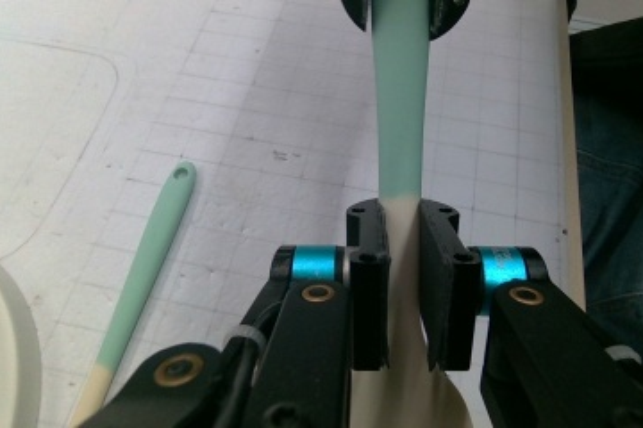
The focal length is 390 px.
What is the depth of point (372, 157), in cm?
22.1
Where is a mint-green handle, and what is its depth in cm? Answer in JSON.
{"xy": [156, 239], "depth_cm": 19.3}
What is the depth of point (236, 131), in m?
0.226
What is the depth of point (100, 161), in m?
0.216
